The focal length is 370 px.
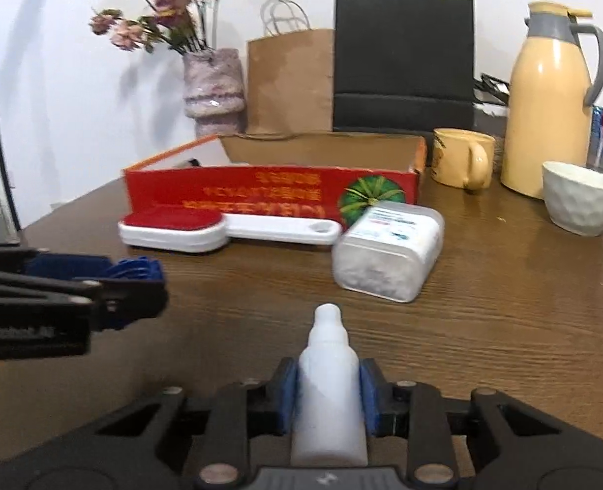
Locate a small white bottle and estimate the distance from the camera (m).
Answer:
(327, 363), 0.126 m

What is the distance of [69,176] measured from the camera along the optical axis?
1.135 metres

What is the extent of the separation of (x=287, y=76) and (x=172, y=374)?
64.6 centimetres

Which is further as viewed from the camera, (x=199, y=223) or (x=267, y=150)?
(x=267, y=150)

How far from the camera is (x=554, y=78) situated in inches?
14.90

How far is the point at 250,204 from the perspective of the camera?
0.351m

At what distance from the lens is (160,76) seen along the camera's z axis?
859 millimetres

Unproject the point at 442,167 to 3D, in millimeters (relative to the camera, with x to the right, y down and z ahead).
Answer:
(205, -118, 504)

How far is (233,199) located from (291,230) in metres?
0.075

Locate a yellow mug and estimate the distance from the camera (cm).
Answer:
(463, 157), 47.3 cm

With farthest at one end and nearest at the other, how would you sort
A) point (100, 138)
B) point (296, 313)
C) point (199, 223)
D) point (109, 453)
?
point (100, 138)
point (199, 223)
point (296, 313)
point (109, 453)

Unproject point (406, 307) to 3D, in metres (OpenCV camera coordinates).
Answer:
(0.071, 0.042, 0.241)

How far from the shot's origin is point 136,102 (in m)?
0.916

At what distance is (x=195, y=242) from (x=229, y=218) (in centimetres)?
4.4

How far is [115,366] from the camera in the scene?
0.661ft

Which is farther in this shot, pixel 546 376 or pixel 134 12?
pixel 134 12

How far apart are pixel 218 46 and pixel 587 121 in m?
0.770

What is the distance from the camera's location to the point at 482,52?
1.927 ft

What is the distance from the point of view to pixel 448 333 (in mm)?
214
